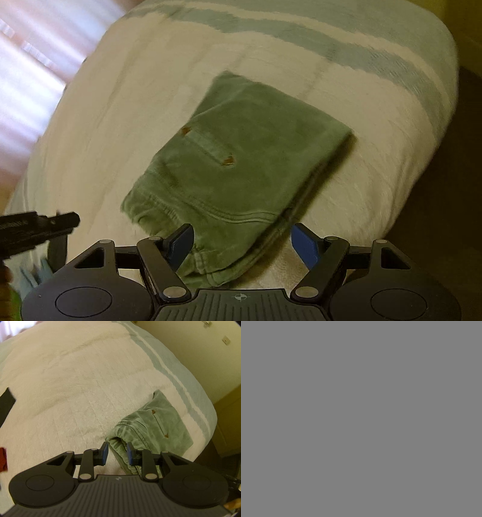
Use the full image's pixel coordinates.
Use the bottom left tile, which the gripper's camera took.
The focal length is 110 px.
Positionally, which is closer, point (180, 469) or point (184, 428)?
point (180, 469)

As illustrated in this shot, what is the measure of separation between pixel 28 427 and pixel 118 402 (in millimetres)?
333

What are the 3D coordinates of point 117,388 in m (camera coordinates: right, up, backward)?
(-0.007, 0.117, -0.418)

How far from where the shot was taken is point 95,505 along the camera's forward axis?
4.2cm

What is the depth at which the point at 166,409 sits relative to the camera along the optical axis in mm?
381

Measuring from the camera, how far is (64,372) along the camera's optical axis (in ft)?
1.30

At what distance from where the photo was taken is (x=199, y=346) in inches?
32.92

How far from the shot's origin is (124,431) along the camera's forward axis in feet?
0.92

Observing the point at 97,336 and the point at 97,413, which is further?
the point at 97,336

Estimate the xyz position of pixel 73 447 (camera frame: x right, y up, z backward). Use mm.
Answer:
(-134, -81, -300)

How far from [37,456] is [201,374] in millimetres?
1631

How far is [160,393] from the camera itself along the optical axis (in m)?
0.41

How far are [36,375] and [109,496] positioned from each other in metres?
0.53

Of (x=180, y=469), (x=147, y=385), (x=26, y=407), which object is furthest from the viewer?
(x=147, y=385)

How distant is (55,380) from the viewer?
0.38m

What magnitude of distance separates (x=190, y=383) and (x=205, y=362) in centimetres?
82.5

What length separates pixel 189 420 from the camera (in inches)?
17.11

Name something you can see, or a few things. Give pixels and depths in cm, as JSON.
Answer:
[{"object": "bed", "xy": [75, 389], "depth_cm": 37.9}]
